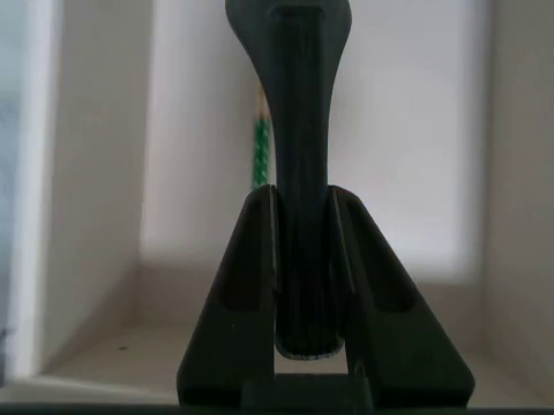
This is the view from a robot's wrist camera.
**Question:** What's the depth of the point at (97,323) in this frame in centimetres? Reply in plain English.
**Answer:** The scene depth at the point at (97,323) is 30.4cm.

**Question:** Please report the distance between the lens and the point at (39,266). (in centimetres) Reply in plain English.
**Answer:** The depth of the point at (39,266) is 24.6cm.

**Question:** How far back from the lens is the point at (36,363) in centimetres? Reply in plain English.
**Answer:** Judging by eye, the point at (36,363) is 24.6cm from the camera.

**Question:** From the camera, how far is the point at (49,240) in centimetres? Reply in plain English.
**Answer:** The camera is separated from the point at (49,240) by 24.9cm.

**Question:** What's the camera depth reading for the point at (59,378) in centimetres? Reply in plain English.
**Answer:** The point at (59,378) sits 25.1cm from the camera.

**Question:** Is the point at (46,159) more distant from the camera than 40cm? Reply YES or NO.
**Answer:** NO

